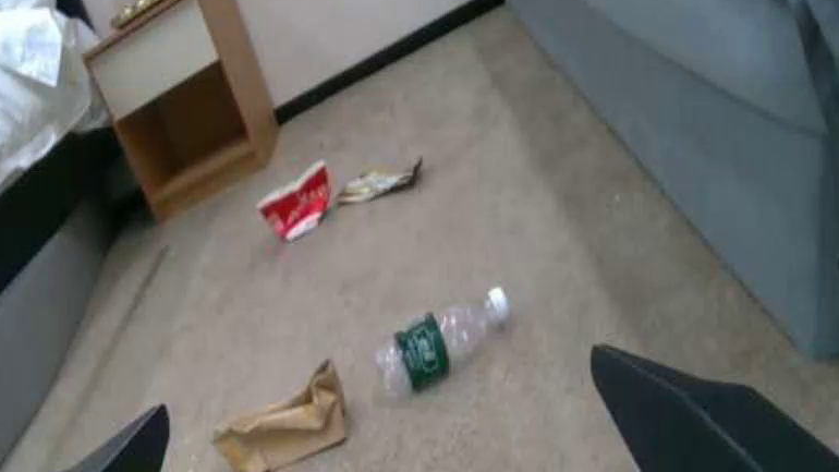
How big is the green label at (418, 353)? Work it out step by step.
True span ≈ 5.1 cm
Opposite edges: (403, 359), (444, 345)
Span in pixels = √((444 - 403)² + (359 - 345)²) = 43 px
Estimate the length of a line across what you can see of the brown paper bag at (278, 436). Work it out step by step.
True span ≈ 16.3 cm
Opposite edges: (232, 466), (342, 395)
Span in pixels = √((342 - 232)² + (466 - 395)²) = 131 px
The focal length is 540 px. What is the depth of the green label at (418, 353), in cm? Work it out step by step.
Depth = focal length × true span / span in pixels = 540 × 5.1 / 43 = 64.0 cm
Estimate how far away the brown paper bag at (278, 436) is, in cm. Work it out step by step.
Depth = focal length × true span / span in pixels = 540 × 16.3 / 131 = 67.2 cm
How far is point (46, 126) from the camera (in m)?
1.308
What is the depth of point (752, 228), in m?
0.493
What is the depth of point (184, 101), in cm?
178.0
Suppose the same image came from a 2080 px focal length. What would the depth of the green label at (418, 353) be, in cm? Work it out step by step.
Depth = focal length × true span / span in pixels = 2080 × 5.1 / 43 = 246.7 cm
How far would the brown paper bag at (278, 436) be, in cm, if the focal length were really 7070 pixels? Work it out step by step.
Depth = focal length × true span / span in pixels = 7070 × 16.3 / 131 = 879.7 cm
